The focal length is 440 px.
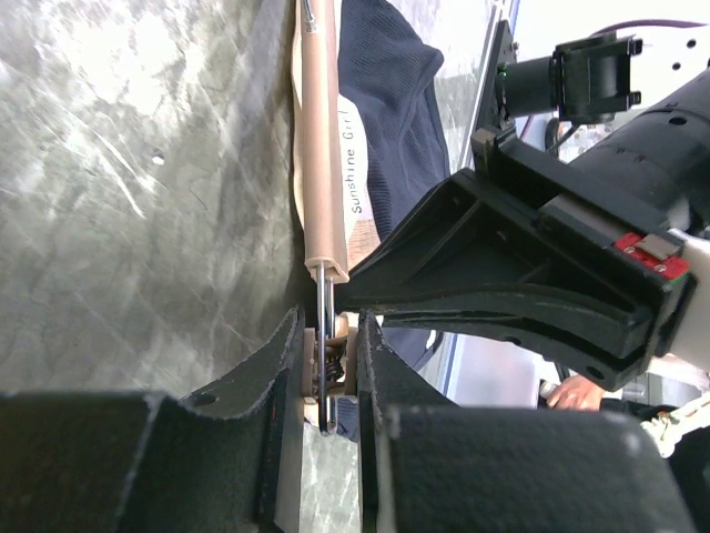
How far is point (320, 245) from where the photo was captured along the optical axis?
0.14 m

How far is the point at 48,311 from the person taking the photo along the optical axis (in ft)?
0.43

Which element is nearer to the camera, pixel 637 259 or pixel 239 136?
pixel 637 259

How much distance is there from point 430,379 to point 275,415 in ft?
1.08

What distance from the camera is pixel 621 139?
176mm

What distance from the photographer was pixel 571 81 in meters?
0.45

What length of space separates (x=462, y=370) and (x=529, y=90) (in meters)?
0.32

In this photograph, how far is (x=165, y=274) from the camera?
16.5cm

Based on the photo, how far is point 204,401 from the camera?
74 millimetres

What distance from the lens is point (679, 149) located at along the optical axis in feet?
0.54

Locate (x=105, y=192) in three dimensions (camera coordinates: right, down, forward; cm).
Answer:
(-8.4, -2.6, 14.6)

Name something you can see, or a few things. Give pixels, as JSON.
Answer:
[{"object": "light-wood hanger bar", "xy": [320, 146]}]

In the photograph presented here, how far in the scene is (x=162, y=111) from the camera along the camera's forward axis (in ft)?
0.53

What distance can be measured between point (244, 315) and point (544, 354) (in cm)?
13.1

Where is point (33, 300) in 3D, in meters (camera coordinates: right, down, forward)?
(-0.096, 0.009, 0.128)

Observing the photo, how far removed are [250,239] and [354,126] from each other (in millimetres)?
82

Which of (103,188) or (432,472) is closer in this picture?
(432,472)

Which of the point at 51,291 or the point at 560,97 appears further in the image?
the point at 560,97
